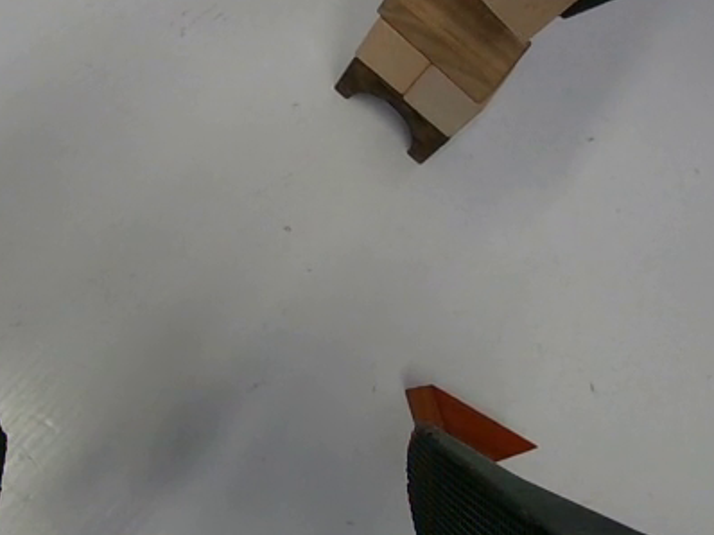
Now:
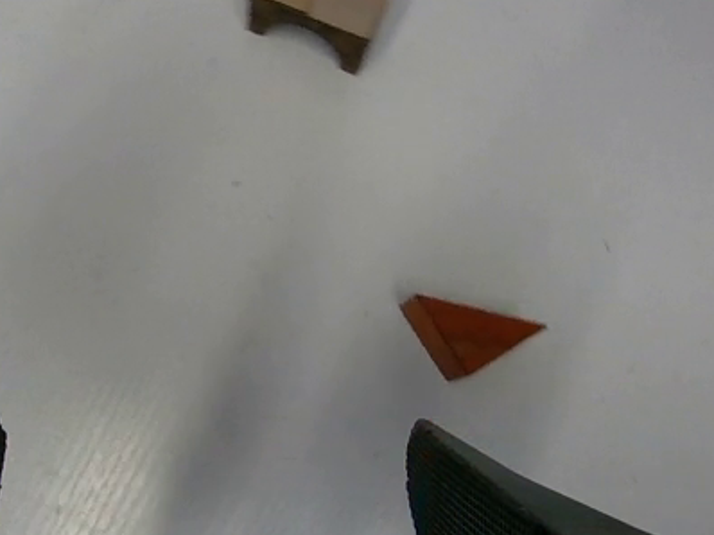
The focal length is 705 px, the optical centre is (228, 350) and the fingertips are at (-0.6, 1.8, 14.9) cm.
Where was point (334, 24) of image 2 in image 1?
[424, 115]
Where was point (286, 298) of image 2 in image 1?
[303, 347]
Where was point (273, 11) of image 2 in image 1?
[370, 82]
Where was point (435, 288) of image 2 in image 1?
[443, 382]
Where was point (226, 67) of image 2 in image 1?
[305, 115]
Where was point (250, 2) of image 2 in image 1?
[349, 66]
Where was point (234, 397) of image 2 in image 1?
[205, 420]
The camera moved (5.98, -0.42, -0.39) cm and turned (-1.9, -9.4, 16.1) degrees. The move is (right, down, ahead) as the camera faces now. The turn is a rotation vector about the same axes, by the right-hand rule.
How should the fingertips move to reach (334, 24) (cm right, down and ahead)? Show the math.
In image 1: (424, 115)
Lens distortion: small
Without the rotation = (424, 115) rotated by (1.9, 9.4, -16.1) degrees = (474, 10)
Parallax in x = 474 − 334 = 140 px
Pixels from centre = 474 − 228 = 246 px
Depth = (focal length × move right − pixels from centre × move ahead) ÷ parallax = (705 × 5.98 − 246 × (-0.39)) ÷ 140 = (4215.9 − (-95.94)) ÷ 140 = 4311.84 ÷ 140 = 30.8 cm
Right of the camera = (x − centre x) × depth ÷ focal length = (334 − 228) × 30.8 ÷ 705 = 4.6 cm
Down from the camera = (y − centre y) × depth ÷ focal length = (24 − 350) × 30.8 ÷ 705 = -14.2 cm
Offset = (right, down, depth) − fingertips = (4.6, -14.2, 30.8) − (-0.6, 1.8, 14.9) = (5.2, -16.0, 15.9) cm
Between the fingers? no
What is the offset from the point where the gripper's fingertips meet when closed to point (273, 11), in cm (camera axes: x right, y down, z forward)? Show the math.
In image 1: (370, 82)
Lens distortion: small
Without the rotation = (370, 82) rotated by (1.9, 9.4, -16.1) degrees = (407, -3)
Parallax in x = 407 − 273 = 134 px
Pixels from centre = 407 − 228 = 179 px
Depth = (focal length × move right − pixels from centre × move ahead) ÷ parallax = (705 × 5.98 − 179 × (-0.39)) ÷ 134 = (4215.9 − (-69.81)) ÷ 134 = 4285.71 ÷ 134 = 32.0 cm
Right of the camera = (x − centre x) × depth ÷ focal length = (273 − 228) × 32.0 ÷ 705 = 2.0 cm
Down from the camera = (y − centre y) × depth ÷ focal length = (11 − 350) × 32.0 ÷ 705 = -15.4 cm
Offset = (right, down, depth) − fingertips = (2.0, -15.4, 32.0) − (-0.6, 1.8, 14.9) = (2.6, -17.2, 17.1) cm
Between the fingers? no
